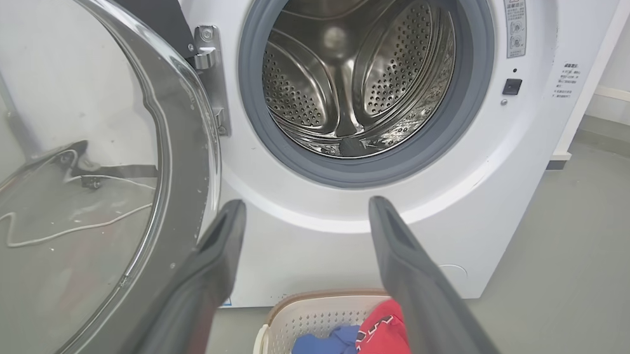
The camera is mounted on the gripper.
- From the camera, how far is the spot at (30,346)? Roughly is fine. Don't use digits.
- nine inches
- The spot at (557,6) is how far from the camera? Roughly is fine. Don't use digits.
- fourteen inches
- Is the spot at (153,253) further back in the scene than the spot at (217,339)?
- no
- How far off is the spot at (369,65) from whoever took this picture? Roughly is fine. Don't use digits.
- thirty-one inches
